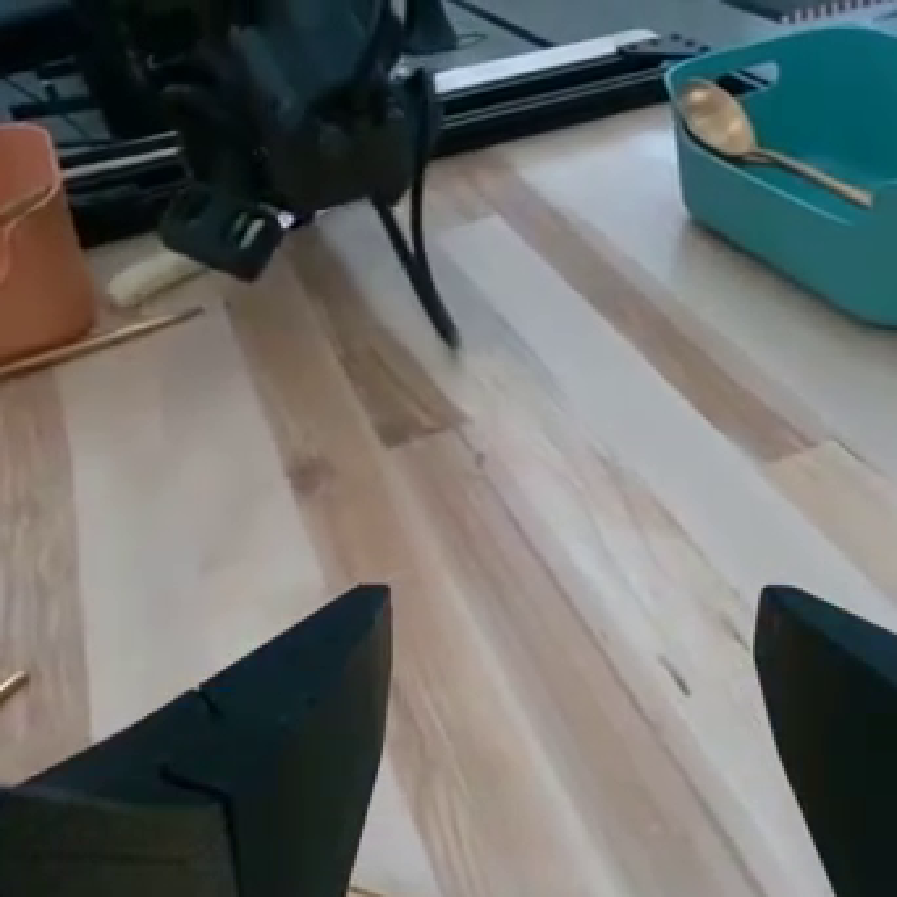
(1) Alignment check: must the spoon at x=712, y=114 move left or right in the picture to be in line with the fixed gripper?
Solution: left
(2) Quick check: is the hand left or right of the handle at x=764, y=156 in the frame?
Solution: left
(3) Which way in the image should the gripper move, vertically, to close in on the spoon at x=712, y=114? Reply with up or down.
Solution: up
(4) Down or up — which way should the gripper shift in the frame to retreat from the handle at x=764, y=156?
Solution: down
